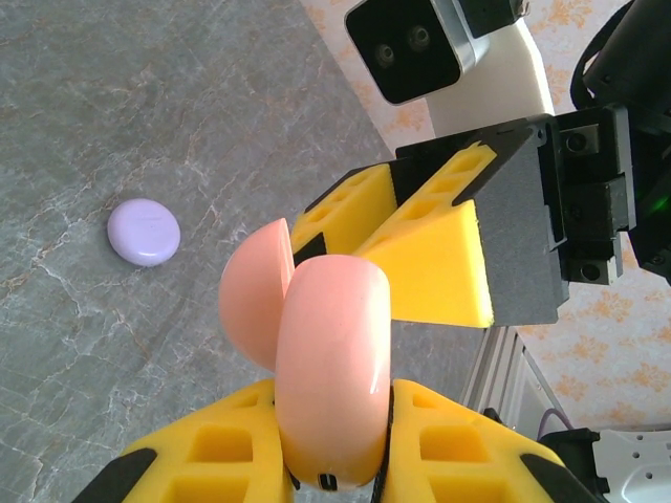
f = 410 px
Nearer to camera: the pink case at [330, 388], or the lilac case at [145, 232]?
pink case
